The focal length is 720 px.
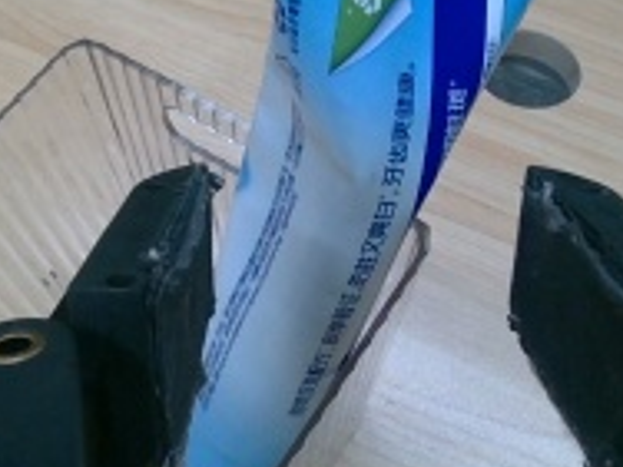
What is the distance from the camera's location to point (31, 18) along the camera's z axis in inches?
14.10

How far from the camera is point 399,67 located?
4.21 inches

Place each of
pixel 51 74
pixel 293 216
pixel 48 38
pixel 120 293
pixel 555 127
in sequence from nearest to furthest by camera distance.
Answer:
pixel 120 293
pixel 293 216
pixel 51 74
pixel 555 127
pixel 48 38

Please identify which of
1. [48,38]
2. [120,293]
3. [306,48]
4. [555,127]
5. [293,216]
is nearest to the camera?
[120,293]

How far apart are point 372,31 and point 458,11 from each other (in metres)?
0.015

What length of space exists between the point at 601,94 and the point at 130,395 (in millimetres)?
304

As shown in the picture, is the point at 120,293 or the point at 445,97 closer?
the point at 120,293

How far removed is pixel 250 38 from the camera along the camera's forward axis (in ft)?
1.155

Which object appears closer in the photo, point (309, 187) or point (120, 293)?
point (120, 293)

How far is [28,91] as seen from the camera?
182 mm

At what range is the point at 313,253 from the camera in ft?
0.415

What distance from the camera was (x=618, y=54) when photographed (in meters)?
0.340

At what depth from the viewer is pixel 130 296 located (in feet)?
0.237

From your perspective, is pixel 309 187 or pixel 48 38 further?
pixel 48 38

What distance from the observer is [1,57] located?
1.129ft

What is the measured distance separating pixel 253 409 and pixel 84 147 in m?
0.099

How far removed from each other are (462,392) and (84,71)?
0.545 feet

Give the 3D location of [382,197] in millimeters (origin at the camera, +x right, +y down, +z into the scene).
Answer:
(11, -6, 115)

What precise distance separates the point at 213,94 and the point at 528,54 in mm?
151

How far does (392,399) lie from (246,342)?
0.416 ft

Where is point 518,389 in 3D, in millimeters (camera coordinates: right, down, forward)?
(74, 55, 259)

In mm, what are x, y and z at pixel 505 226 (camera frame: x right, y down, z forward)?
(78, -3, 293)

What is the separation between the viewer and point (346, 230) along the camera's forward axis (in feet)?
0.394
